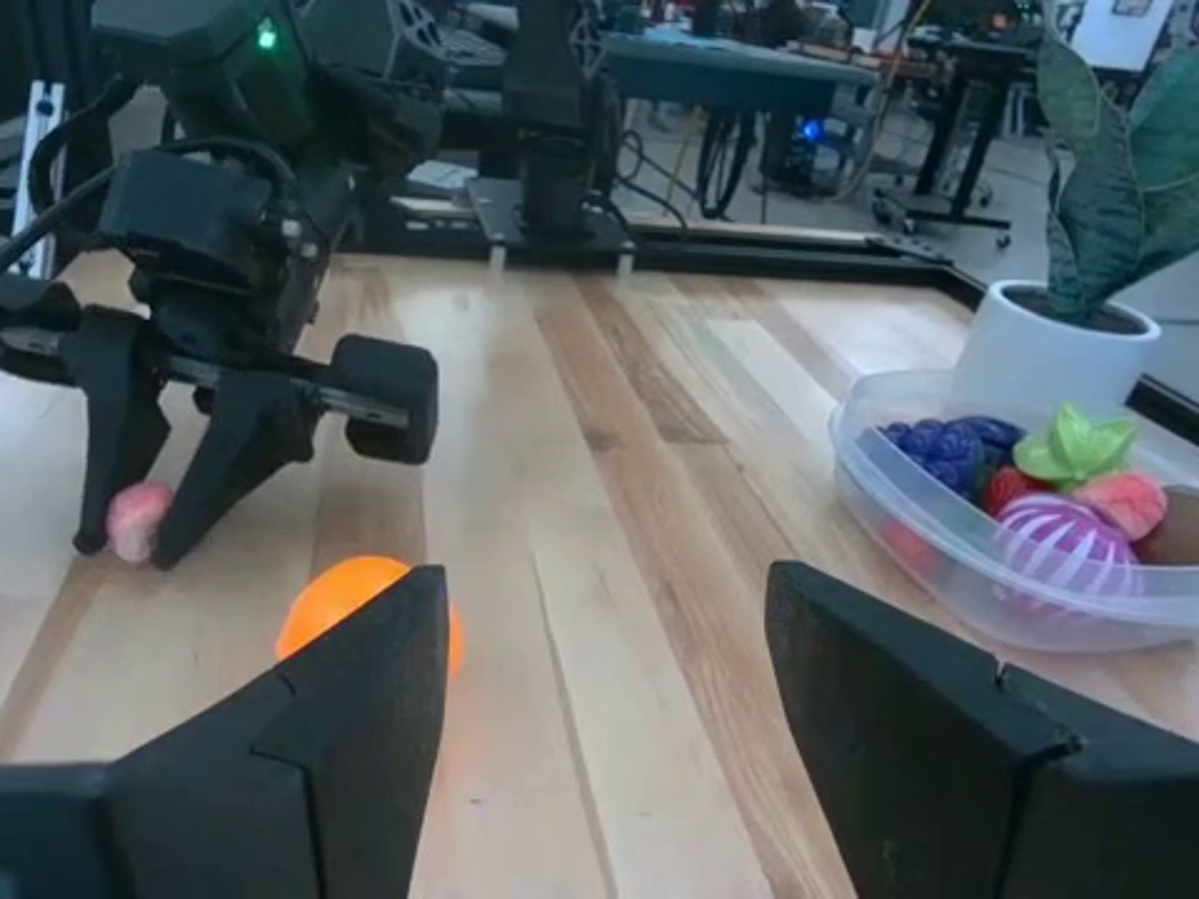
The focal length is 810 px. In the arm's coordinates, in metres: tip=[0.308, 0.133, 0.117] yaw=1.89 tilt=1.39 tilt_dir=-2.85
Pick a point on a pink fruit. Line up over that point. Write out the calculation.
Pink fruit: pixel (1120, 495)
Spot straight below the gripper: below the image
Offset right in the image ≈ 0.233 m
Offset up in the image ≈ 0.182 m
Image right, in the arm's axes = (cos(yaw), sin(yaw)) = (cos(1.89), sin(1.89)) = (-0.314, 0.949)
Image up, in the arm's axes = (-sin(yaw), cos(yaw)) = (-0.949, -0.314)
Move = offset right × image right + offset up × image up = 0.233 × (-0.314, 0.949) + 0.182 × (-0.949, -0.314) = (-0.246, 0.164) m
Goal = tip + move = (0.308, 0.133) + (-0.246, 0.164) = (0.062, 0.297) m
Distance to move = √((-0.246)² + 0.164²) = 0.296 m
Lined up before moving (within 0.02 m)? 0.296 ≥ 0.02, so no
